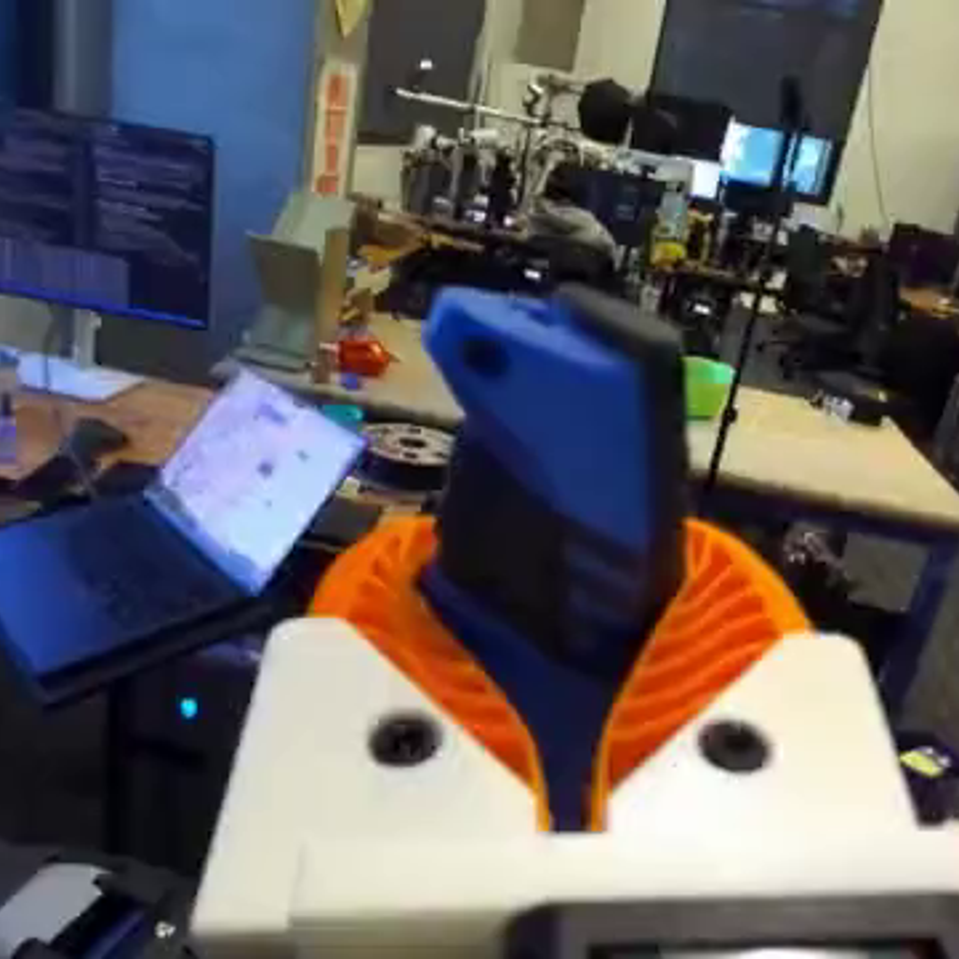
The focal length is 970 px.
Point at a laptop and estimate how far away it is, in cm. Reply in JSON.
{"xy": [105, 574], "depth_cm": 108.6}
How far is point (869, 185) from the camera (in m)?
7.250
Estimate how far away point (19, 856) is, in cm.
44.2
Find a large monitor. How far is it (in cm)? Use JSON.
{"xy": [62, 201], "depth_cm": 181.8}
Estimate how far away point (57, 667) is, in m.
0.931
